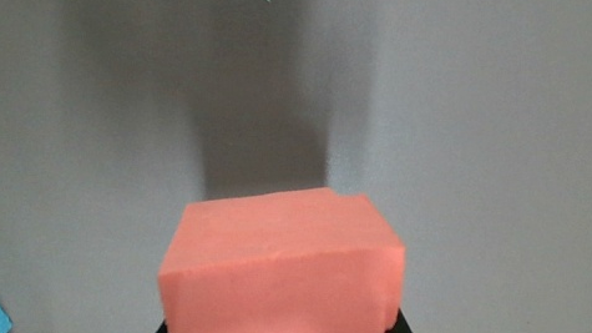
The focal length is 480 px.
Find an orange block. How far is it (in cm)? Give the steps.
Location: (281, 283)
Edge pixels: (163, 309), (398, 309)
Size in the image = 398 - 163 = 235 px
Physical size: about 6.0 cm
Depth = focal length * physical size / size in the image = 480 * 6.0 / 235 = 12.3 cm
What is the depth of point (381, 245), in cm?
12.2
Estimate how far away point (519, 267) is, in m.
0.273
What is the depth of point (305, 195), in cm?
18.0
